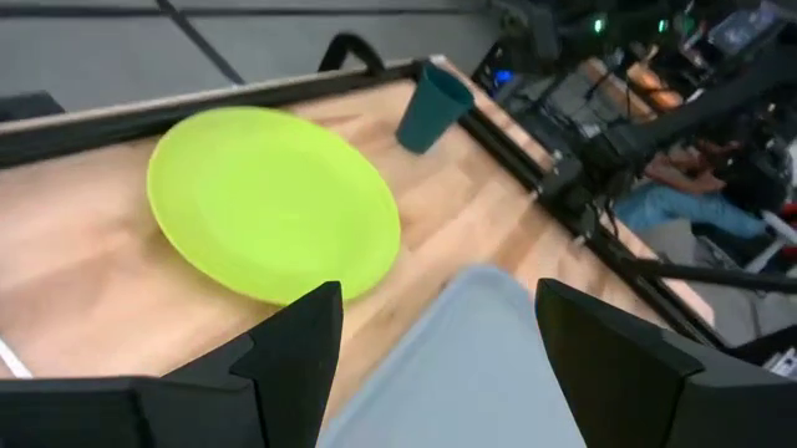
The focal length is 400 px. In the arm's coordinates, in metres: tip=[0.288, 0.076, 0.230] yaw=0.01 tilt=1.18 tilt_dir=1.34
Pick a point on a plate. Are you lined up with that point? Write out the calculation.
Plate: at (272, 203)
Where the gripper would land if lowered straight down: below the picture
Offset right in the picture ~ -0.031 m
Offset up in the picture ~ 0.238 m
Picture right, in the arm's axes = (cos(yaw), sin(yaw)) = (cos(0.01), sin(0.01)) = (1.000, 0.010)
Picture up, in the arm's axes = (-sin(yaw), cos(yaw)) = (-0.010, 1.000)
Move = offset right * picture right + offset up * picture up = -0.031 * (1.000, 0.010) + 0.238 * (-0.010, 1.000) = (-0.033, 0.238) m
Target = tip + move = (0.288, 0.076) + (-0.033, 0.238) = (0.255, 0.314) m
Length of the move = sqrt((-0.033)**2 + 0.238**2) = 0.240 m
Lined up (within 0.02 m)? 0.240 >= 0.02, so no
